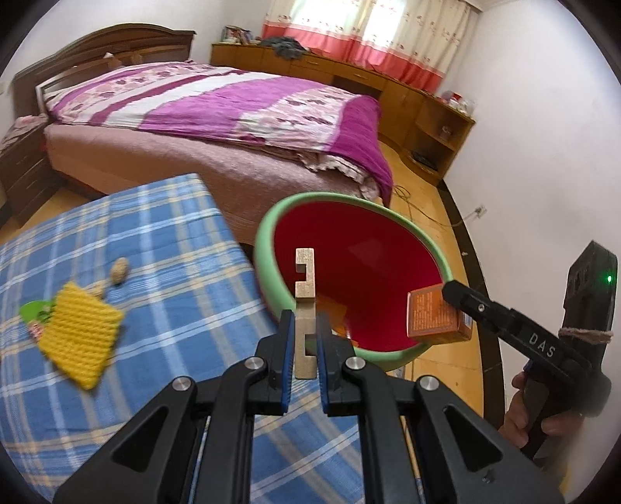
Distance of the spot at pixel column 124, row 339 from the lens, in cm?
The depth is 16.2 cm.
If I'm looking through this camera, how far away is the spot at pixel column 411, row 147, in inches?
Depth: 88.7 in.
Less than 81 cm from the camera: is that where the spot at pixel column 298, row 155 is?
Yes
